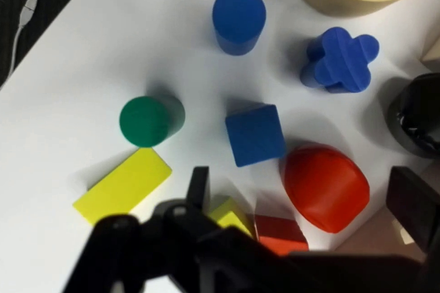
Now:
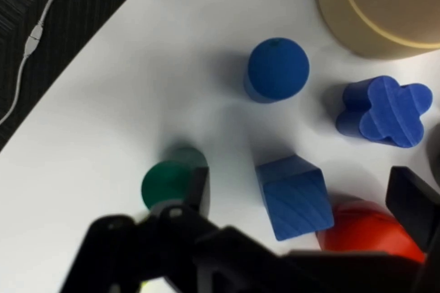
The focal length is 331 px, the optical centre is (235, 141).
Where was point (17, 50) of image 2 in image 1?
[13, 21]
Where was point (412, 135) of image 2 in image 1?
[360, 80]
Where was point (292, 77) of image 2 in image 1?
[251, 23]
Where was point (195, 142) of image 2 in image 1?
[171, 88]
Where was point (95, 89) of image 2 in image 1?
[81, 38]
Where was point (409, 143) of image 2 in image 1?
[357, 88]
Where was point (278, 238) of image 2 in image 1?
[237, 165]
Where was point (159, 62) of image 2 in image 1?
[139, 14]
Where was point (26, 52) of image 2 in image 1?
[21, 22]
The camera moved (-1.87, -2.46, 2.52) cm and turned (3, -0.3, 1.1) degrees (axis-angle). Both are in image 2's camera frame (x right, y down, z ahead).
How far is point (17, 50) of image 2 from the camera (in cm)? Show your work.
Same point in image 1: (13, 21)
Lens distortion: small
Corrected for the turn = (13, 21) rotated by (-3, 0.3, -1.1) degrees = (17, 45)
Disparity in y = 45 - 50 = -5 px, too small to triangulate
Depth ~ 93.7 cm
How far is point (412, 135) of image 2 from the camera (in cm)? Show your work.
Same point in image 1: (360, 80)
Lens distortion: small
Corrected for the turn = (360, 80) rotated by (-3, 0.3, -1.1) degrees = (360, 95)
Disparity in x = 360 - 412 = -52 px
Pixels from centre = 360 - 235 = 125 px
Depth = (focal length * move right - pixels from centre * move ahead) / disparity = (331 * (-1.87) - 125 * 2.52) / (-52) = (-618.97 - 315) / (-52) = -933.97 / (-52) = 18.0 cm
